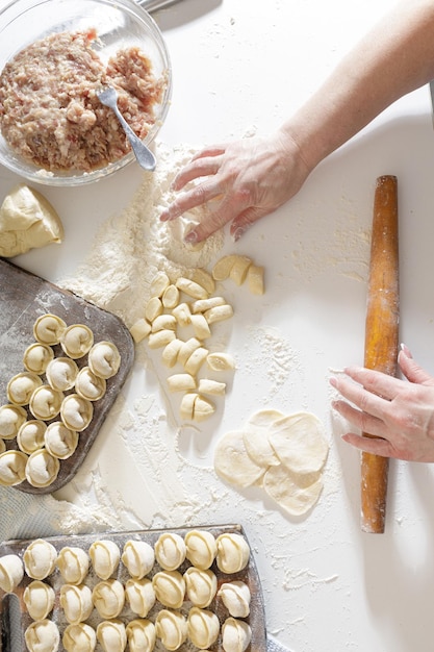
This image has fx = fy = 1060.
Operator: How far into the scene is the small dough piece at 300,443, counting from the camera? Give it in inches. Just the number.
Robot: 46.0
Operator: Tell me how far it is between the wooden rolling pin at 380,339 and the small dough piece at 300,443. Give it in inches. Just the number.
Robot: 5.7
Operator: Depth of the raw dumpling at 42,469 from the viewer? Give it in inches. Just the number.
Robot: 46.6
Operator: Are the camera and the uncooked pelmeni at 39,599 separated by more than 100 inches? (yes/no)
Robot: no
